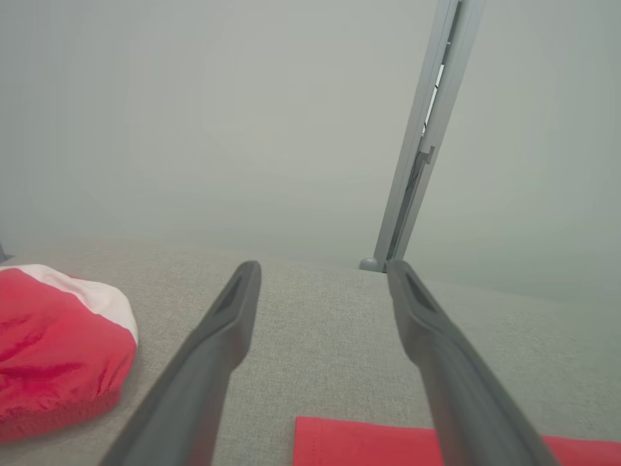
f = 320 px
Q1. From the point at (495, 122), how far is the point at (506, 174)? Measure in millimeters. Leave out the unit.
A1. 108

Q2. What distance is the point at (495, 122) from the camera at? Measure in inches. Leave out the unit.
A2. 22.7

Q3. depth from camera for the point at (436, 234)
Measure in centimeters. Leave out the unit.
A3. 68.8

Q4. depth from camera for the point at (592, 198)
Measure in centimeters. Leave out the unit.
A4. 60.5

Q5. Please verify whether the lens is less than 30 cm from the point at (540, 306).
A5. No.

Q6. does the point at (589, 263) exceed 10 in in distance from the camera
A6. Yes.

